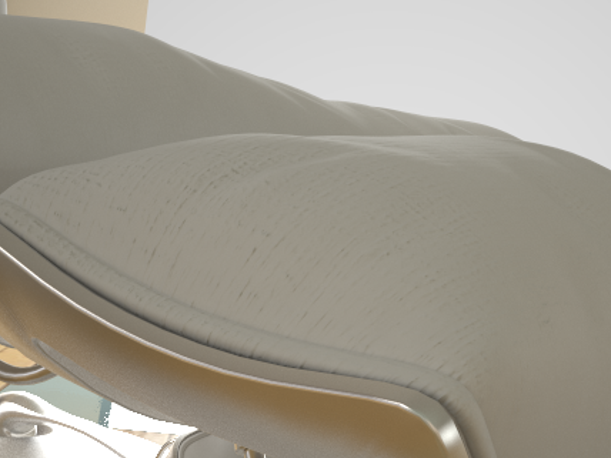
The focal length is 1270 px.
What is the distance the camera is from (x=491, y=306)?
0.71ft

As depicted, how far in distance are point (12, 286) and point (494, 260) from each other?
94 mm

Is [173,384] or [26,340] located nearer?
[173,384]

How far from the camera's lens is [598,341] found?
25cm

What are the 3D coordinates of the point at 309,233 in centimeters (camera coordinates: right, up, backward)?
(0, 0, -23)

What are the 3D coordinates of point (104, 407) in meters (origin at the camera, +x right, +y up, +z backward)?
(-0.32, -0.29, -2.08)

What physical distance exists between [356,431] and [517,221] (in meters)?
0.07

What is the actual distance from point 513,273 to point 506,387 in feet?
0.09

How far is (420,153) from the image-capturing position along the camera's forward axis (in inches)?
10.8

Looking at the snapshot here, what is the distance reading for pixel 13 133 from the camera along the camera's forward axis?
327mm

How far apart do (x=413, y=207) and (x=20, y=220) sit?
77 mm

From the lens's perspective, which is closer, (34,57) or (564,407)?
(564,407)

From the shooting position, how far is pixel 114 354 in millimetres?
234

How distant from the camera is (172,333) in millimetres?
226

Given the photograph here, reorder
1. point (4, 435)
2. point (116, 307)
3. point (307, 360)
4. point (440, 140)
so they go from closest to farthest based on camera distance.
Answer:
1. point (307, 360)
2. point (116, 307)
3. point (440, 140)
4. point (4, 435)

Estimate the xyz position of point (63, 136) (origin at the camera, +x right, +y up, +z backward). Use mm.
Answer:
(-64, 25, -342)

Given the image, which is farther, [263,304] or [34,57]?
[34,57]

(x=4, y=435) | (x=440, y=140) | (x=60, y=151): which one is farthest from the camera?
(x=4, y=435)

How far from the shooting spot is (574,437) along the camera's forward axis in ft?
0.77

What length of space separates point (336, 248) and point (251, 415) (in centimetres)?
3

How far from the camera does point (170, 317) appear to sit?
23 centimetres

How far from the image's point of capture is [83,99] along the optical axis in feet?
1.16

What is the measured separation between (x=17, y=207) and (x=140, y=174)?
0.03m
